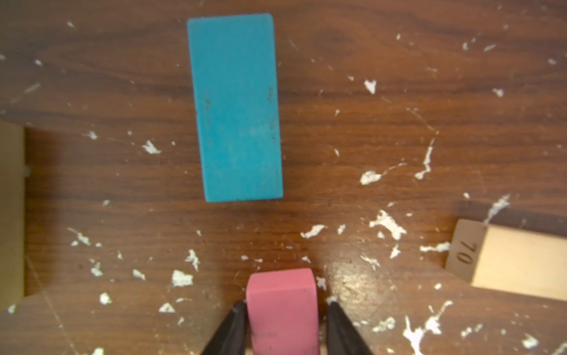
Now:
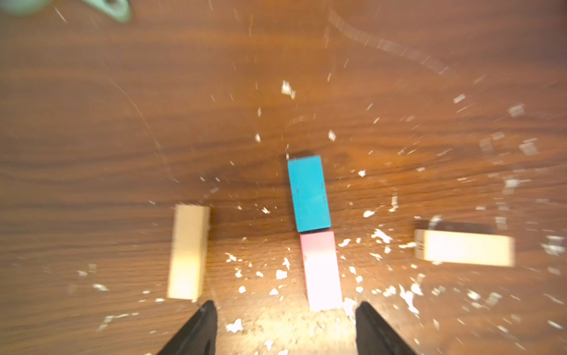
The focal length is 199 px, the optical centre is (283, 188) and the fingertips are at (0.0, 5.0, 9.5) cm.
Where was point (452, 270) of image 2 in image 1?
[505, 299]
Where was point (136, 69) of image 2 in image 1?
out of view
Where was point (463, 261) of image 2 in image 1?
[538, 291]
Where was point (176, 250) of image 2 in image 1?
out of view
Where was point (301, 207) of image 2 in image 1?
[216, 145]
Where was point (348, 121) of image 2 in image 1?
out of view
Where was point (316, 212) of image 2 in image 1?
[251, 162]
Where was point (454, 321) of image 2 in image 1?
out of view
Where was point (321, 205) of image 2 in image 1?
[265, 146]
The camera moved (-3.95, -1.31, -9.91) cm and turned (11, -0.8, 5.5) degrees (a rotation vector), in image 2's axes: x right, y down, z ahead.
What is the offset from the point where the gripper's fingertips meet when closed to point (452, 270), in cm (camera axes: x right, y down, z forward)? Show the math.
Match in image 1: (505, 299)
Lens distortion: small
Without the rotation = (505, 299) rotated by (-11, 0.8, -5.5) degrees = (554, 331)
Disparity in x = 554 - 452 = 102 px
Pixels from centre = 554 - 283 = 271 px
Depth = (focal length * move right - pixels from centre * move ahead) / disparity = (199 * (-3.95) - 271 * (-9.91)) / 102 = (-786.05 - (-2685.61)) / 102 = 1899.56 / 102 = 18.6 cm
Right of the camera ≈ 15.8 cm
Down from the camera ≈ 7.1 cm
From the fingertips = (right, down, depth) - fingertips = (15.8, 7.1, 18.6) - (0.0, 5.0, 9.5) = (15.8, 2.1, 9.1) cm
Would closing now pinch that exact spot? no
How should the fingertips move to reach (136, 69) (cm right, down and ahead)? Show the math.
Match in image 1: out of view, so can't triangulate
Estimated depth ≈ 19.3 cm
Right of the camera ≈ -14.2 cm
Down from the camera ≈ -10.9 cm
From the fingertips = (right, down, depth) - fingertips = (-14.2, -10.9, 19.3) - (0.0, 5.0, 9.5) = (-14.2, -15.9, 9.8) cm
Would closing now pinch that exact spot? no
